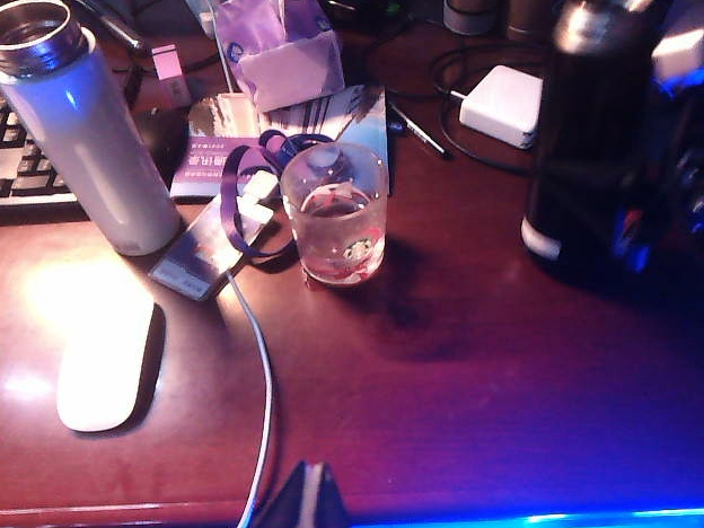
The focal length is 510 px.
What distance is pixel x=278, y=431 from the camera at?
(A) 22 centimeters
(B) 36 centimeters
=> (B)
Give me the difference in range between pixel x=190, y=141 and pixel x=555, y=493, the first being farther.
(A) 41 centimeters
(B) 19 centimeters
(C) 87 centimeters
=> (B)
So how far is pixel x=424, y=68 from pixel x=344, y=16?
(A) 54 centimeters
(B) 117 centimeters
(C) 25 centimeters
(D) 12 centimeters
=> (D)
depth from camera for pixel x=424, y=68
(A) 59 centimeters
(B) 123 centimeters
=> (A)
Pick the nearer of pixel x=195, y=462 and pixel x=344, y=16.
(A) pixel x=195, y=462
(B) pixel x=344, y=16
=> (A)
